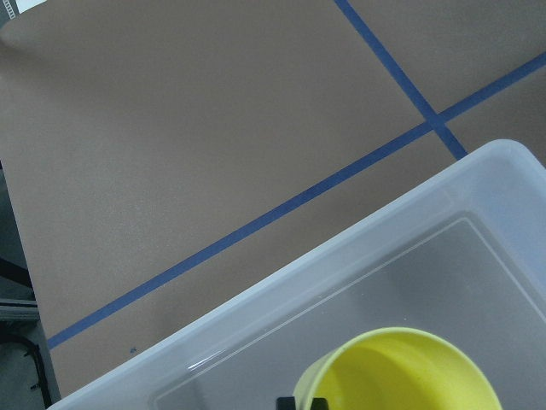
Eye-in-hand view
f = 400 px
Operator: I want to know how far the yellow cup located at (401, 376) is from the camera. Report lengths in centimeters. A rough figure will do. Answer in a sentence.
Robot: The distance between the lens and the yellow cup located at (401, 376) is 22cm.
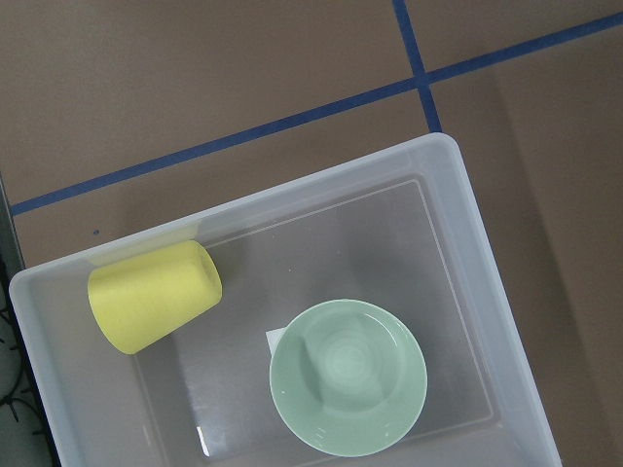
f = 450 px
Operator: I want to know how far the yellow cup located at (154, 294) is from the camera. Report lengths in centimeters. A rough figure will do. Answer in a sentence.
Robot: The distance between the lens and the yellow cup located at (154, 294) is 34cm.
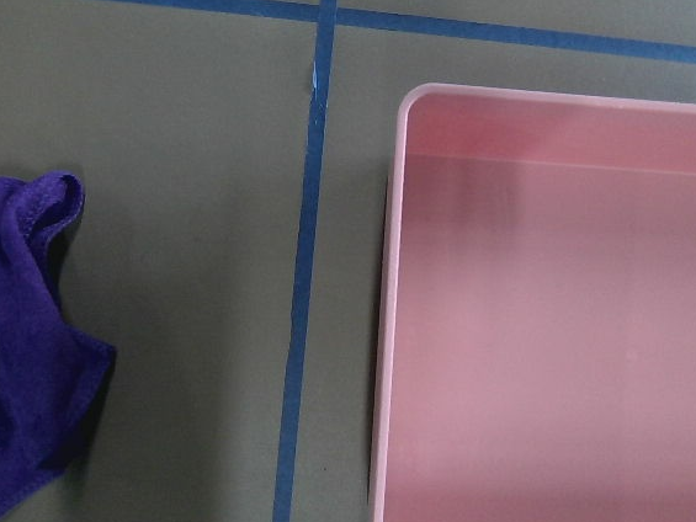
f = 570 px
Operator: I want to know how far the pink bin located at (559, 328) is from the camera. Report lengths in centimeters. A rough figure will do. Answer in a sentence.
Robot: The distance between the lens and the pink bin located at (559, 328) is 33cm.
